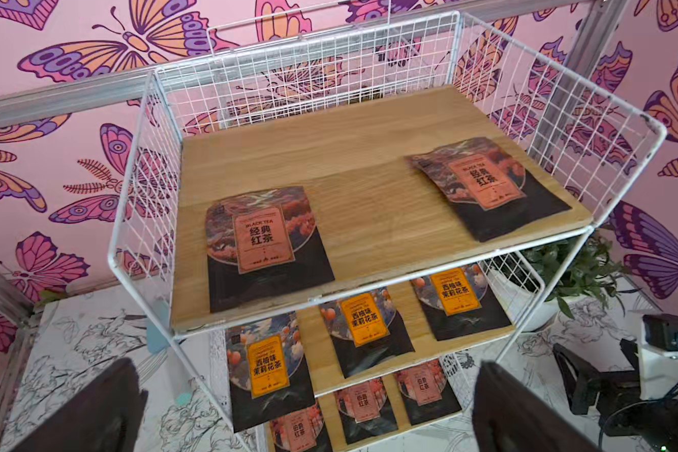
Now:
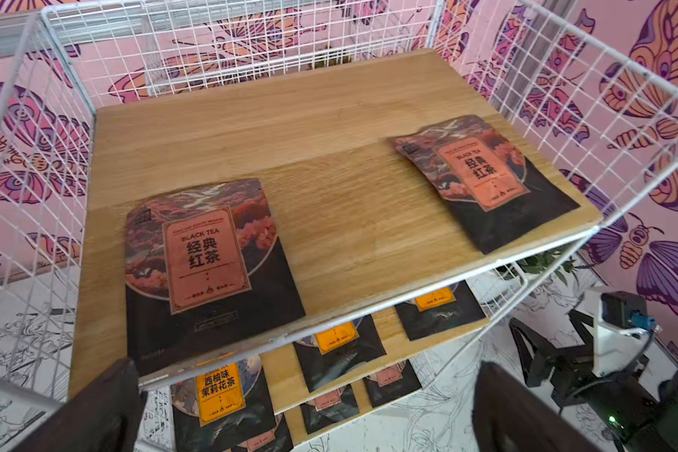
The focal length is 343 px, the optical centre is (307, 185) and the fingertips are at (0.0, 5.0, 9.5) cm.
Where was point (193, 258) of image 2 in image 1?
[254, 238]
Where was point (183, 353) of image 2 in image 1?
[247, 300]
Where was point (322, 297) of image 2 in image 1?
[348, 269]
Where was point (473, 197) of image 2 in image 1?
[475, 199]
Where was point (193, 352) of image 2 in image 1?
[253, 300]
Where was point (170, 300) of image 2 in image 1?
[238, 265]
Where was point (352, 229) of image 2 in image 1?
[374, 223]
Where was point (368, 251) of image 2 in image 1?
[386, 238]
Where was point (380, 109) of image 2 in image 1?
[403, 134]
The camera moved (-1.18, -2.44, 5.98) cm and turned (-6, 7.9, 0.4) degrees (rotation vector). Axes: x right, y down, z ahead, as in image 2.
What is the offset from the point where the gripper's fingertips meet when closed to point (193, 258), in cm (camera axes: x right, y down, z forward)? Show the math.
Same point in image 1: (254, 238)
Lens distortion: small
Corrected for the turn = (254, 238) rotated by (6, -7.9, -0.4) degrees = (205, 203)
Parallax in y = 203 - 258 = -55 px
Pixels from centre = 203 - 185 = 18 px
Depth = (focal length * move down - pixels from centre * move ahead) / parallax = (343 * (-2.44) - 18 * 5.98) / (-55) = (-836.92 - 107.64) / (-55) = -944.56 / (-55) = 17.2 cm
Right of the camera ≈ -5.7 cm
Down from the camera ≈ 3.4 cm
From the fingertips = (right, down, depth) - fingertips = (-5.7, 3.4, 17.2) - (0.0, 5.0, 9.5) = (-5.7, -1.6, 7.7) cm
If I closed now, would that point be between the fingertips? no
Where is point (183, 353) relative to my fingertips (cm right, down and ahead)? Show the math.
Same point in image 1: (247, 300)
Lens distortion: small
Corrected for the turn = (247, 300) rotated by (6, -7.9, -0.4) degrees = (200, 265)
Parallax in y = 265 - 353 = -88 px
Pixels from centre = 265 - 185 = 80 px
Depth = (focal length * move down - pixels from centre * move ahead) / parallax = (343 * (-2.44) - 80 * 5.98) / (-88) = (-836.92 - 478.4) / (-88) = -1315.32 / (-88) = 14.9 cm
Right of the camera ≈ -5.4 cm
Down from the camera ≈ 6.9 cm
From the fingertips = (right, down, depth) - fingertips = (-5.4, 6.9, 14.9) - (0.0, 5.0, 9.5) = (-5.4, 1.9, 5.4) cm
If I closed now, would that point be between the fingertips? no
